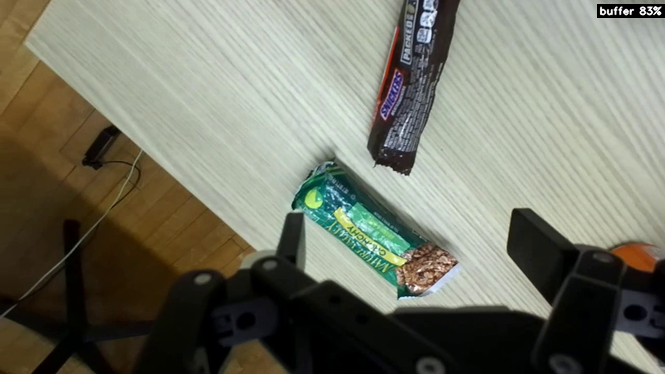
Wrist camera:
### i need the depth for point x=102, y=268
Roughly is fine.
Approximately 50 in.

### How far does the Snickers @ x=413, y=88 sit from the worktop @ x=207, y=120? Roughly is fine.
Approximately 6 in.

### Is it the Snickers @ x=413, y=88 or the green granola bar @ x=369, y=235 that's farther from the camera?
The green granola bar.

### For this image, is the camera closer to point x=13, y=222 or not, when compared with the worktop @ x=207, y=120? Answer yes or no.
No.

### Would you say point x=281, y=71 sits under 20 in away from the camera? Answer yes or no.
Yes.

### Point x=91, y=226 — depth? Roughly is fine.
Approximately 47 in.

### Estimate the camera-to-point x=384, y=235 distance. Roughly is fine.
Approximately 11 in.

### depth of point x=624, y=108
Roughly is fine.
Approximately 10 in.

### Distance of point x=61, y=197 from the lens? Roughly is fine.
Approximately 46 in.

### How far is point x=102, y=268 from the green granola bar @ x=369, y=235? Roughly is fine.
Approximately 52 in.

